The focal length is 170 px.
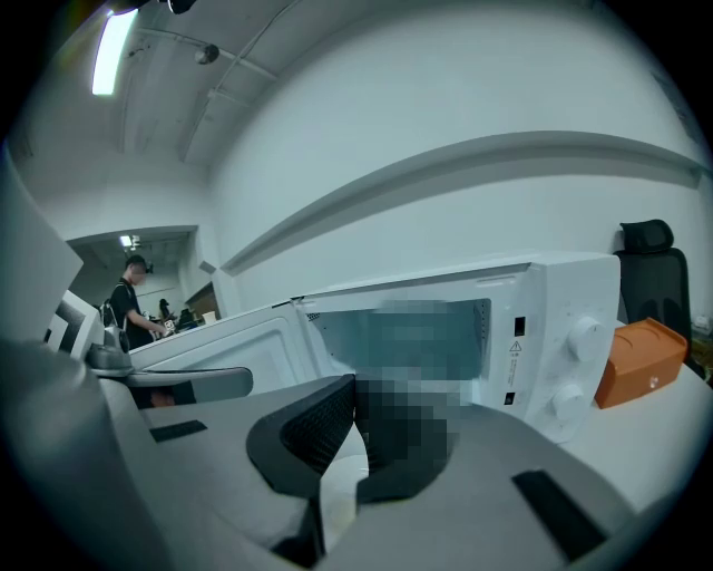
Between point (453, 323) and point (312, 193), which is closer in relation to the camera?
point (453, 323)

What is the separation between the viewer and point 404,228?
87.1 centimetres

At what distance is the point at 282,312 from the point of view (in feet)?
0.879

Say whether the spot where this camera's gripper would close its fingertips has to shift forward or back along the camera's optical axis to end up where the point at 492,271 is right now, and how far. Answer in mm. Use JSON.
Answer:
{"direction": "forward", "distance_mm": 40}

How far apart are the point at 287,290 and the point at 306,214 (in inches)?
27.30

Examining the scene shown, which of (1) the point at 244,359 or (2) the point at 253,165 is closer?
(1) the point at 244,359

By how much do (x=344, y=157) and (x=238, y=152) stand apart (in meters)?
1.490

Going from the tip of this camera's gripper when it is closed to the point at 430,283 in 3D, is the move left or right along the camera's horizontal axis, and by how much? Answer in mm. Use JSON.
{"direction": "right", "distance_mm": 91}

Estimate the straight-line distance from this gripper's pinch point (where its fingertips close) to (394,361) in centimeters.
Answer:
32.5

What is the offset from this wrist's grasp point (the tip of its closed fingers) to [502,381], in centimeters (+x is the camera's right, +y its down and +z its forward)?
(19.0, 6.3, 4.9)

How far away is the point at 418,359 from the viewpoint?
14.60 inches

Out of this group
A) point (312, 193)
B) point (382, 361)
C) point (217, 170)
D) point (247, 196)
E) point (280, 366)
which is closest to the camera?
point (280, 366)

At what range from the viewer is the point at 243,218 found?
4.531 ft

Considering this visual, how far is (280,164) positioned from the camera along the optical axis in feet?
3.347

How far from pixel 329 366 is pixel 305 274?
106.0cm

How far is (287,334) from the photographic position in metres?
0.271

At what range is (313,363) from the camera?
1.001ft

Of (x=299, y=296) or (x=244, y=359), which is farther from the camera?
(x=299, y=296)

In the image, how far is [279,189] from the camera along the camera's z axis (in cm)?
106.7

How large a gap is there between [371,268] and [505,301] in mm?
885

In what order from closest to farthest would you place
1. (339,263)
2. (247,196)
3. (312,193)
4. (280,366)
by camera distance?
1. (280,366)
2. (312,193)
3. (339,263)
4. (247,196)

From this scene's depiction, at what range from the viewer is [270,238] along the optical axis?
4.495ft

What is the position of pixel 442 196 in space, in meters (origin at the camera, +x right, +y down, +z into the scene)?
(0.437, -0.470, 0.740)

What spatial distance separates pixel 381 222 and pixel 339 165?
1.323 feet

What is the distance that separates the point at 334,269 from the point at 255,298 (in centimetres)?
122.4

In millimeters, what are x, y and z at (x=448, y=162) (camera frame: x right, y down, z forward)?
(462, -641, 670)

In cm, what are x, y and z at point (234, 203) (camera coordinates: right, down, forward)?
(-129.0, -90.3, 143.3)
